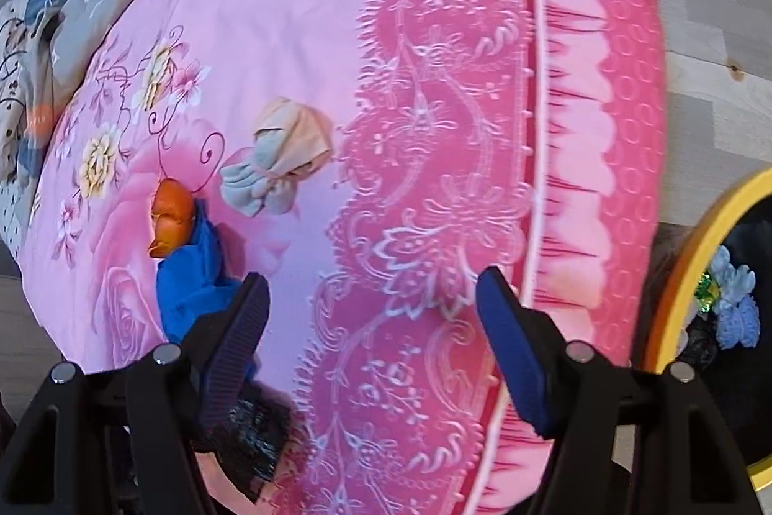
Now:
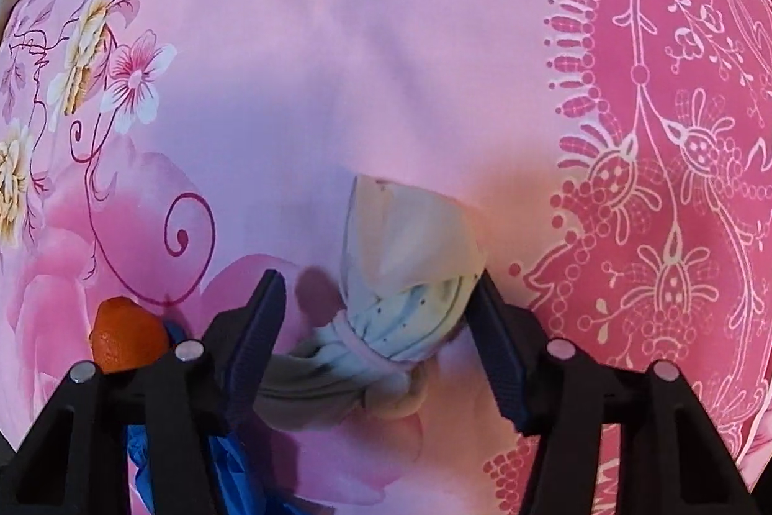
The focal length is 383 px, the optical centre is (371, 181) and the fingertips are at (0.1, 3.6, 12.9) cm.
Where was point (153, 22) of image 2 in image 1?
[197, 55]
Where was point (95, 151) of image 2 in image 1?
[165, 126]
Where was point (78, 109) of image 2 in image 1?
[154, 106]
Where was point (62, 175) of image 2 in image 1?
[142, 143]
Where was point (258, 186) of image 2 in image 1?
[244, 120]
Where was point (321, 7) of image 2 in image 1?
[274, 37]
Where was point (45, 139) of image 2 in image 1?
[130, 128]
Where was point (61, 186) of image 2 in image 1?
[142, 149]
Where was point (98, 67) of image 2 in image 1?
[166, 82]
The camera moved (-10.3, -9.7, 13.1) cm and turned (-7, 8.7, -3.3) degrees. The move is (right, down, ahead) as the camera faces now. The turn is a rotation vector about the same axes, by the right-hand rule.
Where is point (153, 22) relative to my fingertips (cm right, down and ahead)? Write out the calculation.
Match in image 1: (197, 55)
Lens distortion: too large to triangulate
Estimated depth ≈ 18.4 cm
Right of the camera ≈ -12.8 cm
Down from the camera ≈ -9.3 cm
From the fingertips = (right, down, depth) - fingertips = (-12.8, -9.3, 18.4) - (0.1, 3.6, 12.9) = (-12.9, -12.9, 5.5) cm
Would closing now pinch that exact spot? no
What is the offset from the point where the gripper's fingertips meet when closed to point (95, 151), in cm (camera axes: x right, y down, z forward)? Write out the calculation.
Match in image 1: (165, 126)
Lens distortion: too large to triangulate
Estimated depth ≈ 18.4 cm
Right of the camera ≈ -16.4 cm
Down from the camera ≈ -1.8 cm
From the fingertips = (right, down, depth) - fingertips = (-16.4, -1.8, 18.4) - (0.1, 3.6, 12.9) = (-16.5, -5.4, 5.5) cm
Would closing now pinch that exact spot? no
